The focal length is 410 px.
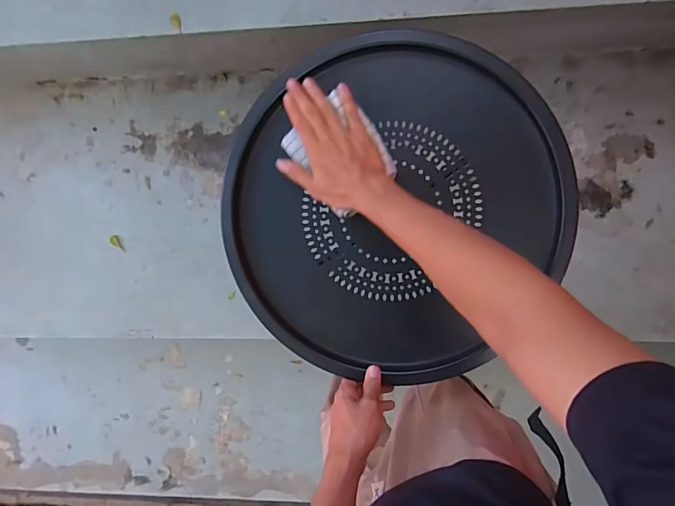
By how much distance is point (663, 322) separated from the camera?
0.953 metres

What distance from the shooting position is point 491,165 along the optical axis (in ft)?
1.767

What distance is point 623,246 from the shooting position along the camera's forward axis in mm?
946

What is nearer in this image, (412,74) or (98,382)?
(412,74)

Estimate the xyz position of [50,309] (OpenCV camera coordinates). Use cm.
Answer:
(-77.3, 15.3, 114.2)

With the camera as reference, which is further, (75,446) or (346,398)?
(75,446)

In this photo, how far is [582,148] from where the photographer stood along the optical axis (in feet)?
3.094

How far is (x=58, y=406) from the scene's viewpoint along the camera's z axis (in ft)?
4.900

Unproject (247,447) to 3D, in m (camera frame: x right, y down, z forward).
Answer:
(-0.307, 0.668, 1.421)

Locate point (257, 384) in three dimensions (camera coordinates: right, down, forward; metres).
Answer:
(-0.269, 0.448, 1.407)

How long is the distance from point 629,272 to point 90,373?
1.693 meters

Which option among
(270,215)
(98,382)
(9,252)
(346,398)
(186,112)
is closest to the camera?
(346,398)

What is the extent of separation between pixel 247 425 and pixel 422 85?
1.254 m

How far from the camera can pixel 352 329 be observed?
1.815ft

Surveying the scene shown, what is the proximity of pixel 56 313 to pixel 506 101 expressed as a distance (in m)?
1.210

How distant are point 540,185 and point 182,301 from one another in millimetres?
910

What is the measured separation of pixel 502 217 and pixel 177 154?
85.5 centimetres

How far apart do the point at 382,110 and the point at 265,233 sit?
0.761ft

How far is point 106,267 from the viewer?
1.116m

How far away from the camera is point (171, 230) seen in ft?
3.587

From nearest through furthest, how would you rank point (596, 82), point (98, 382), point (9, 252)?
point (596, 82) < point (9, 252) < point (98, 382)

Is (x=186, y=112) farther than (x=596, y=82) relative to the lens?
Yes

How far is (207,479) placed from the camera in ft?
4.650
